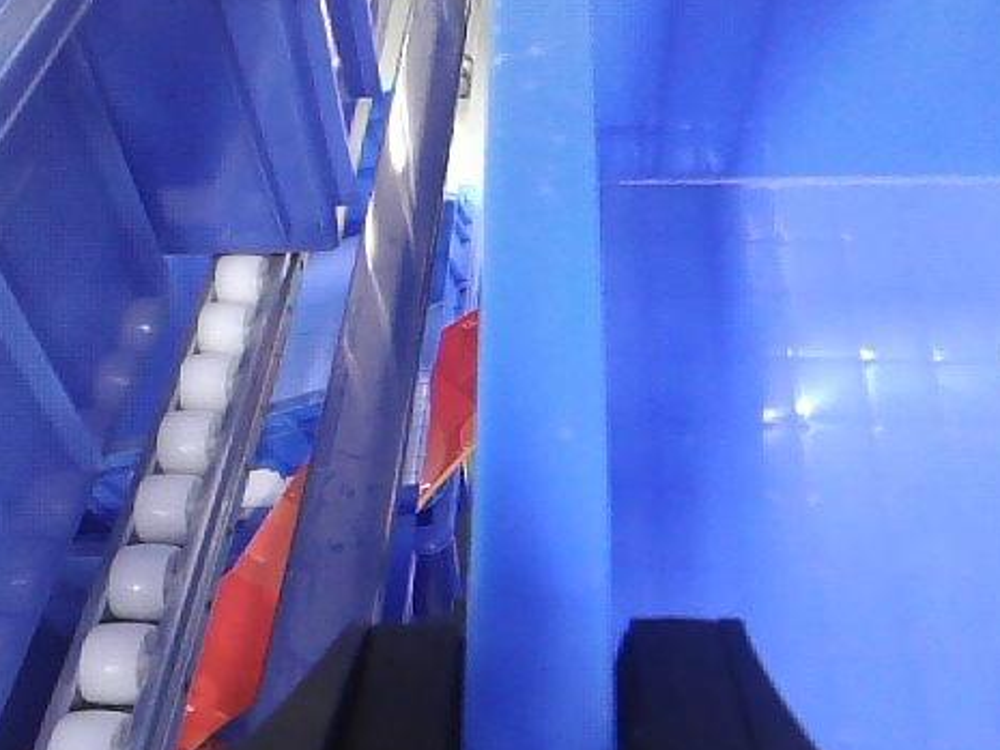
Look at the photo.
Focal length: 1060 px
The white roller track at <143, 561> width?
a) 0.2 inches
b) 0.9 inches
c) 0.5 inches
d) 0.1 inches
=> b)
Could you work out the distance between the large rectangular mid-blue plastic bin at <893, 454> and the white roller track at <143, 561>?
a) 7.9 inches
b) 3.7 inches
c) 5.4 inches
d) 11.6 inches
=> d)
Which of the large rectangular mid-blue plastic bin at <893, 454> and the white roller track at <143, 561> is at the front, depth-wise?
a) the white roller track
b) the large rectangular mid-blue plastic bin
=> b)
